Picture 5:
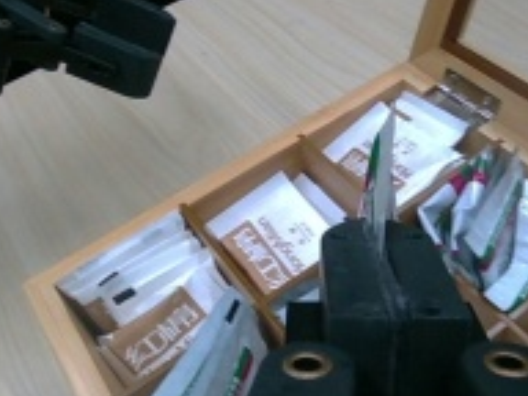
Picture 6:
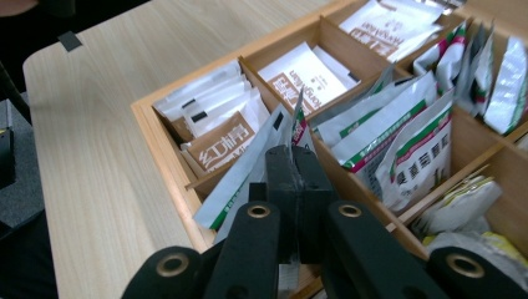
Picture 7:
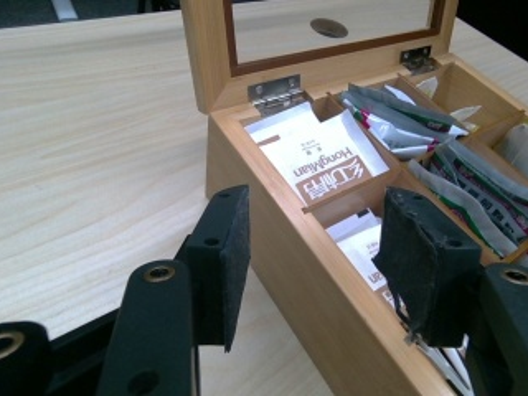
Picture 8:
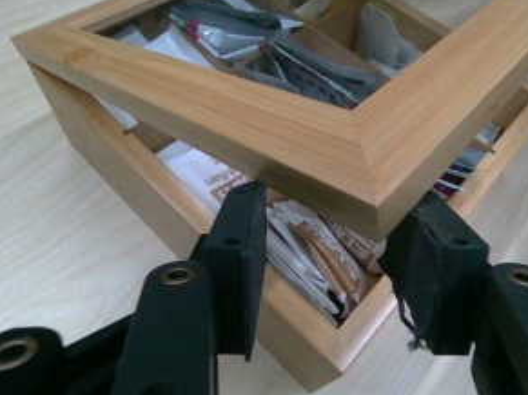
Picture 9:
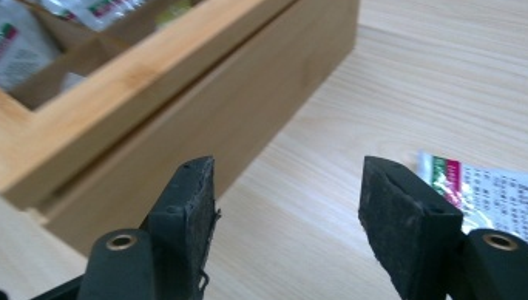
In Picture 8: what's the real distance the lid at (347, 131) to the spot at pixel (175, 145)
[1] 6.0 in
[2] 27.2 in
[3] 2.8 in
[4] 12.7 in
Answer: [1]
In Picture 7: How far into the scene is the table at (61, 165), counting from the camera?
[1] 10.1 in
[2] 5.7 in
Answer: [1]
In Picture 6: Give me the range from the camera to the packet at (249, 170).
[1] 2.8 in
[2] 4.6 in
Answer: [2]
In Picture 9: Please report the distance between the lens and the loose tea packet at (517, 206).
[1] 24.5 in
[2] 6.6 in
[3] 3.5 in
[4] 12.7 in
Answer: [2]
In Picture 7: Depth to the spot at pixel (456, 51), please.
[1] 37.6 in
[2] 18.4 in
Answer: [2]
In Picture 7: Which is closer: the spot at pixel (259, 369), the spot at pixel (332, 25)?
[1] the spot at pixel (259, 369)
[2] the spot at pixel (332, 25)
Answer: [1]
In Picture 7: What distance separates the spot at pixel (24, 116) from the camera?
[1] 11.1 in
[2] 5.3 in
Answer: [1]
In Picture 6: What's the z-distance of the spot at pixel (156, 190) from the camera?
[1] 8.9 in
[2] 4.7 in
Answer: [1]
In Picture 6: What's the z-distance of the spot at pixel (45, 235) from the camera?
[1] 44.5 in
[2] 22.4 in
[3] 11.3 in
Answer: [3]
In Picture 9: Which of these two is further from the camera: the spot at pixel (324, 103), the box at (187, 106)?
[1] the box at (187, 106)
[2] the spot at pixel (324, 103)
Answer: [2]
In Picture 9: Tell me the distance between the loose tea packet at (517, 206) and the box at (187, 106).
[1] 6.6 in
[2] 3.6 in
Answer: [1]
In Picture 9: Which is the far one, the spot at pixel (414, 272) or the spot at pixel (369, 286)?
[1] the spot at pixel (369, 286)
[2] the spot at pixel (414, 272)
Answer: [1]
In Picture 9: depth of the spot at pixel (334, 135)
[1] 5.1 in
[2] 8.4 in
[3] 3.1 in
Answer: [2]
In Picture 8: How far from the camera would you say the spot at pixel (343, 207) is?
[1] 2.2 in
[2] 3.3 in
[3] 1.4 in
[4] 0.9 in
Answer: [2]
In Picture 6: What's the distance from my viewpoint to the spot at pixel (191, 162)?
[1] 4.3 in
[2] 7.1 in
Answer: [2]
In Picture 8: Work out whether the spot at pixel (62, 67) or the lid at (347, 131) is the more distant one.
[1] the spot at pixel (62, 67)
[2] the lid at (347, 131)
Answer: [1]
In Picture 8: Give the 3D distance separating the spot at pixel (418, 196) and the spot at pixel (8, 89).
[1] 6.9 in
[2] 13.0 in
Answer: [2]
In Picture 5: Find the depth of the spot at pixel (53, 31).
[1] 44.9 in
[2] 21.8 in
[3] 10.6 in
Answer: [3]
